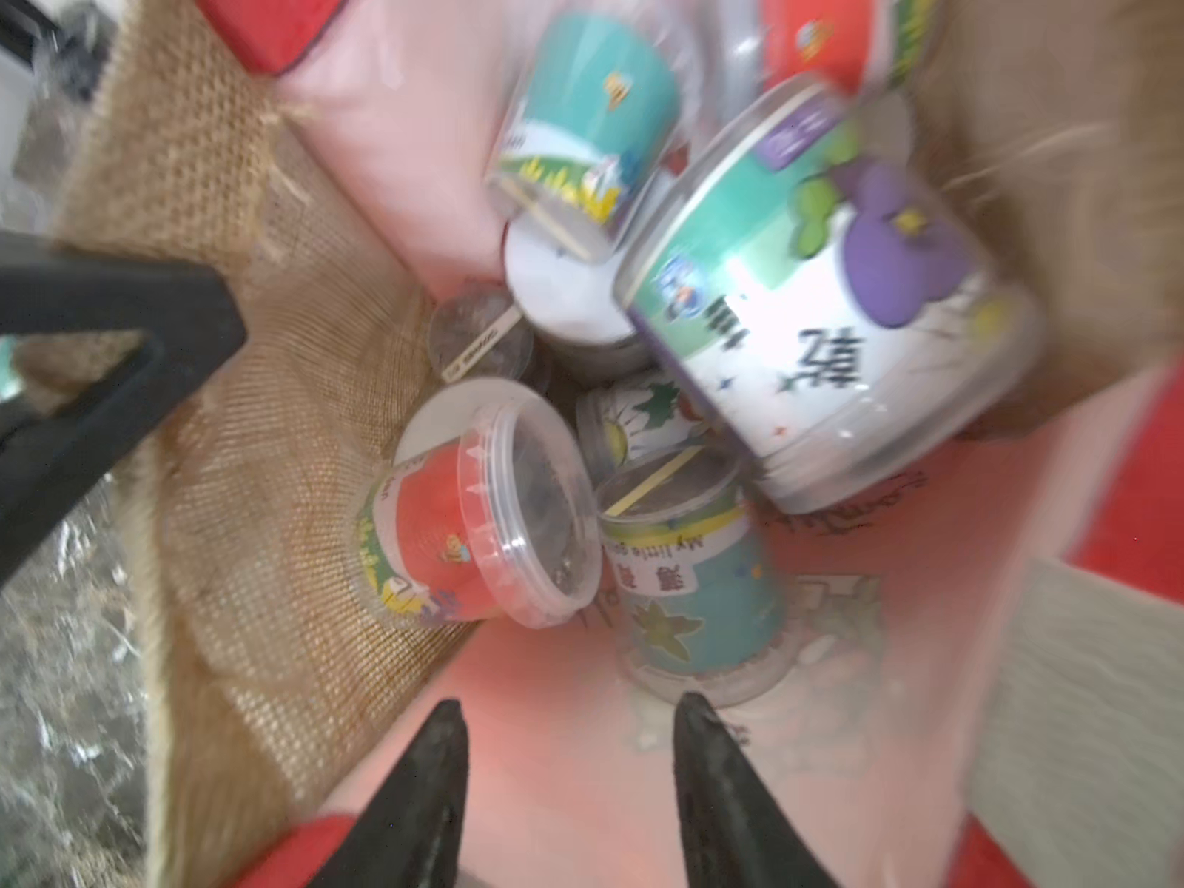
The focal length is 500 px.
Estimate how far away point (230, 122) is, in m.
0.114
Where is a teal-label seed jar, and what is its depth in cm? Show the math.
Position in the image: (686, 585)
Edges: (619, 598), (769, 557)
Span in pixels = sqrt((769 - 619)**2 + (598 - 557)**2) = 156 px
Real span ~ 5.1 cm
Distance from the camera = focal length * real span / span in pixels = 500 * 5.1 / 156 = 16.3 cm
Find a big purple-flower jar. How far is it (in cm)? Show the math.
Position in the image: (832, 308)
Edges: (693, 167), (939, 442)
Span in pixels = sqrt((939 - 693)**2 + (442 - 167)**2) = 369 px
Real span ~ 8.9 cm
Distance from the camera = focal length * real span / span in pixels = 500 * 8.9 / 369 = 12.1 cm
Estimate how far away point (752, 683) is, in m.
0.156
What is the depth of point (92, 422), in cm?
8.7
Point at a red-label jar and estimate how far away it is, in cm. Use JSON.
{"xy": [479, 524], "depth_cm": 13.6}
